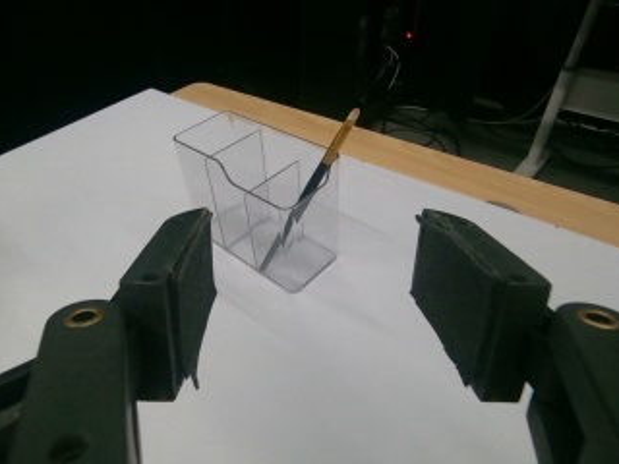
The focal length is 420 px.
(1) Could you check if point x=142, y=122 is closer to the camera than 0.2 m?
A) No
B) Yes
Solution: A
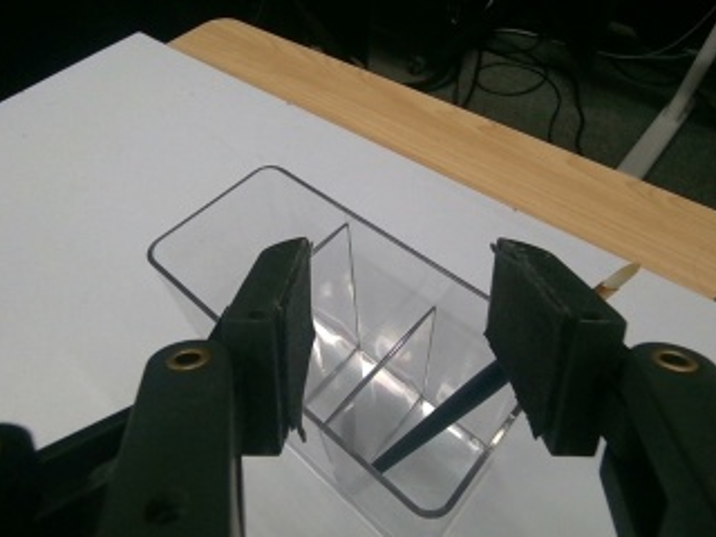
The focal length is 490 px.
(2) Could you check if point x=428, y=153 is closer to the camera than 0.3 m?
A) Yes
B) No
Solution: B
